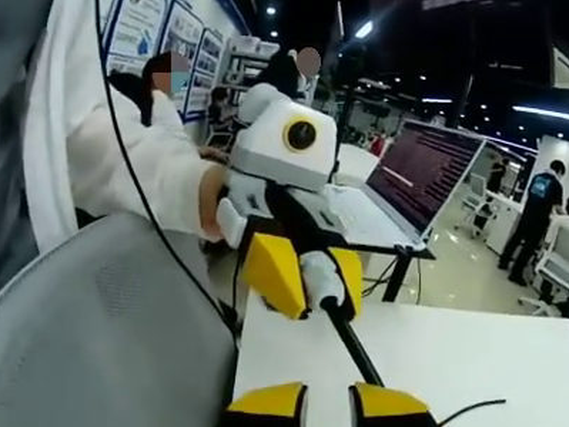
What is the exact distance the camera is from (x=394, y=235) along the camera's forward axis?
54.8 centimetres

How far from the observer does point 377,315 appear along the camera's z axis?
0.537 m

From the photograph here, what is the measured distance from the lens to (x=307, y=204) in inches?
8.42

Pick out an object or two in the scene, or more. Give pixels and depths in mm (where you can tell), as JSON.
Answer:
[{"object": "gland", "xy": [324, 281], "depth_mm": 145}, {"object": "cable", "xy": [351, 343]}]

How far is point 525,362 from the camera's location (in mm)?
428

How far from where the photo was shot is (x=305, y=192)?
23.3 cm

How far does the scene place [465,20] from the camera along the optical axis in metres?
0.401

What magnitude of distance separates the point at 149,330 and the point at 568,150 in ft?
20.706

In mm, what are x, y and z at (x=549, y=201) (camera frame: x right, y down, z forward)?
(2719, -240, 2233)

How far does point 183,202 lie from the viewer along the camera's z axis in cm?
27.3

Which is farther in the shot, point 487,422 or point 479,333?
point 479,333

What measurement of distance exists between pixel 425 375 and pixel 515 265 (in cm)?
319.1

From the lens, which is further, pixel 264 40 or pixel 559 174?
pixel 264 40

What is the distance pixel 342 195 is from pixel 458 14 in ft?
1.651

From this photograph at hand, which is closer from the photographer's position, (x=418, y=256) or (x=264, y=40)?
(x=418, y=256)

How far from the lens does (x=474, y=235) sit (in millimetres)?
3647

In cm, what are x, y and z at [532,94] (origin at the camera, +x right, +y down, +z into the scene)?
(357.8, -200.7, 313.2)

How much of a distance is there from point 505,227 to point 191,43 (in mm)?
4223
